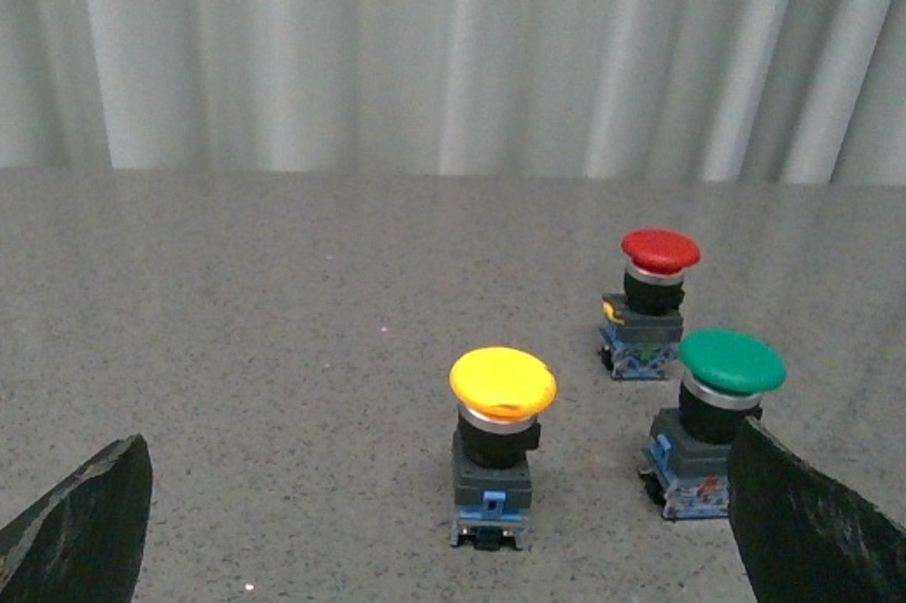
does the tool need to go right to center on the yellow button near x=502, y=439
Answer:
yep
would 0.09 m of forward travel leave the gripper short of the yellow button near x=502, y=439
Answer:
yep
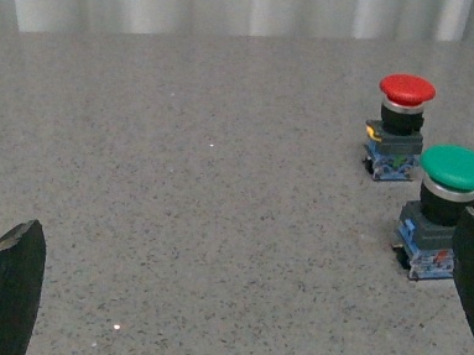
does the tool need to go right to center on the green button near x=443, y=207
Answer:
yep
would 0.17 m of forward travel leave the gripper short of the red button near x=399, y=125
Answer:
yep
